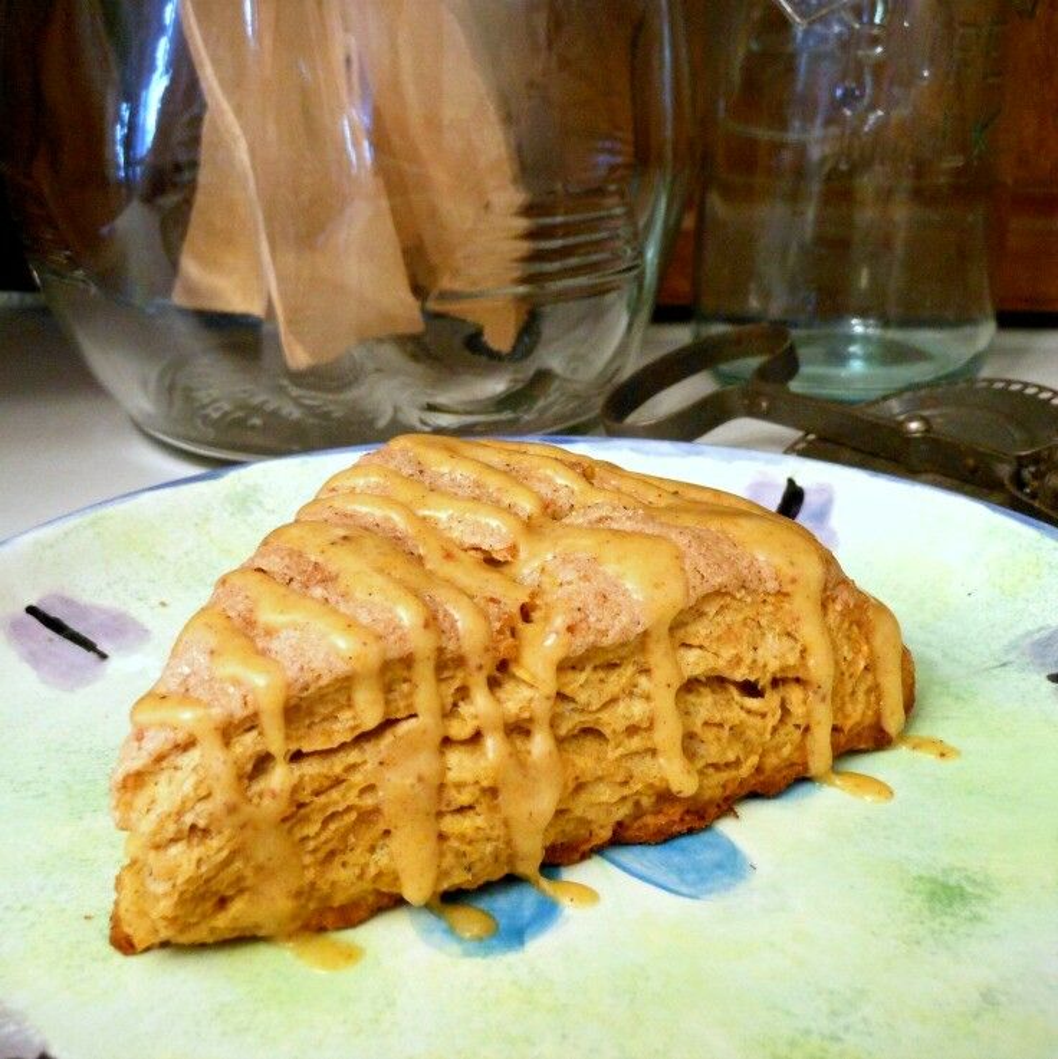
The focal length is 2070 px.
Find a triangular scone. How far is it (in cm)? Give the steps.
Pixel: (485, 690)
Endpoints: (117, 793), (853, 586)
Size in the image = √((853 − 117)² + (793 − 586)²) = 765 px
Physical size ≈ 10.5 cm
Distance from the camera = focal length × physical size / size in the image = 2070 × 10.5 / 765 = 28.4 cm
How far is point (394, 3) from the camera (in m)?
0.382
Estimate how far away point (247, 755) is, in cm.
26.6
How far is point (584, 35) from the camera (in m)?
0.410
